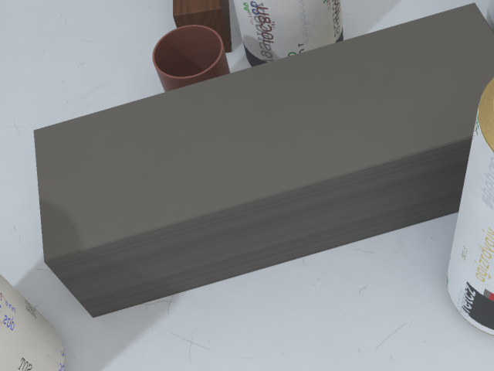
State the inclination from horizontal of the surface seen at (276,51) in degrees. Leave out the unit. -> 90
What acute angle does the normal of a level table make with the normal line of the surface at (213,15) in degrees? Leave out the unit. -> 90
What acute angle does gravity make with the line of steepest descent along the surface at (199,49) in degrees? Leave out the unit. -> 1
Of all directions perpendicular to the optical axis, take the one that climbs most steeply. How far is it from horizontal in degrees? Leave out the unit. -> 34
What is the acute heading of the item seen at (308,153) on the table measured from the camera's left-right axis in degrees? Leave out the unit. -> 14
